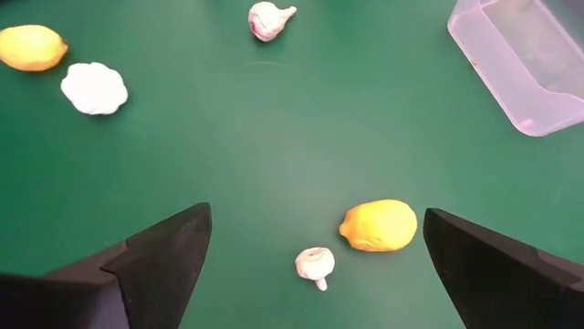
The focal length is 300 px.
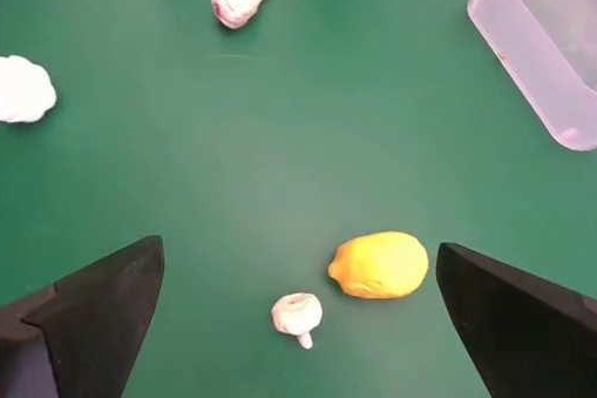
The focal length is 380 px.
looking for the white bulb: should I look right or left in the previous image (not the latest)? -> Left.
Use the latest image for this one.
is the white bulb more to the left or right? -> Left.
